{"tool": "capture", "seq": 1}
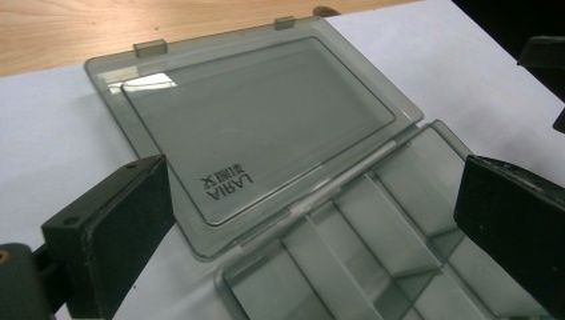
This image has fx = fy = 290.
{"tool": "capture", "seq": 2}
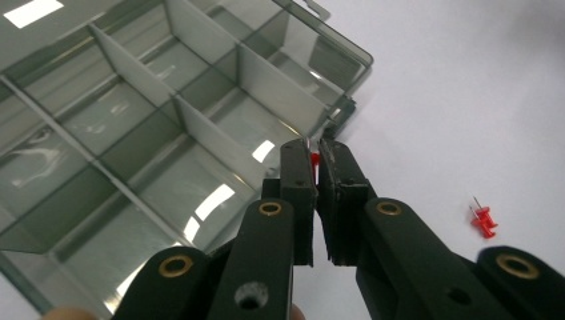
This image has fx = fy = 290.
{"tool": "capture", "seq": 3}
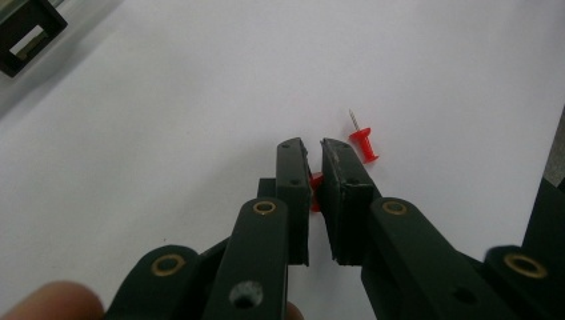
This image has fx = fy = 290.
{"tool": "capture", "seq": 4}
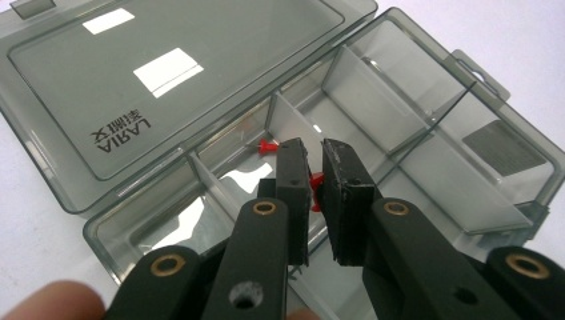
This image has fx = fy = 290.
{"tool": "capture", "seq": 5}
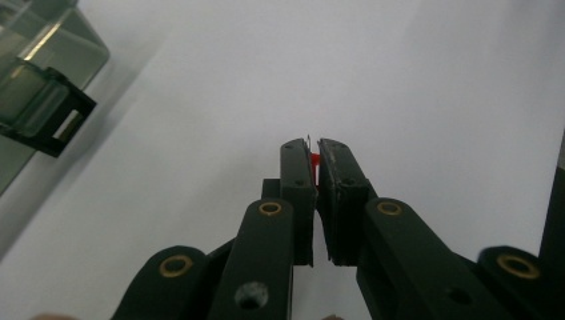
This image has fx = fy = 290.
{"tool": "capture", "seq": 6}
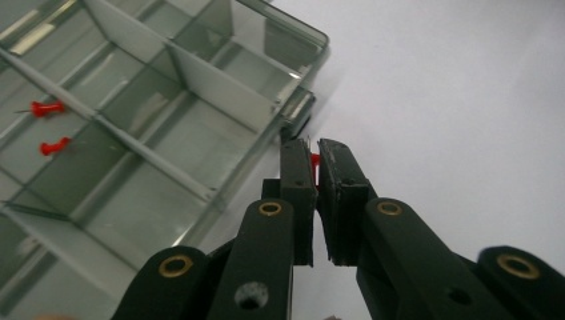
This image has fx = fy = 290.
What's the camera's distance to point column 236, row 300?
The depth is 4.8 cm.
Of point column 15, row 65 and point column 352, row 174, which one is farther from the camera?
Farther: point column 15, row 65
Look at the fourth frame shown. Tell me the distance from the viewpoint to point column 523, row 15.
Roughly 25.0 cm from the viewpoint.
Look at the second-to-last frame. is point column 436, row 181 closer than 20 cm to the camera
Yes
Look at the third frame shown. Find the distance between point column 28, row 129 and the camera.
Its depth is about 10.1 cm.
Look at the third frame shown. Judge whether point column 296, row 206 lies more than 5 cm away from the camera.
Yes
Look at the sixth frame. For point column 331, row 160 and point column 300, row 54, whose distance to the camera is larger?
Point column 300, row 54.
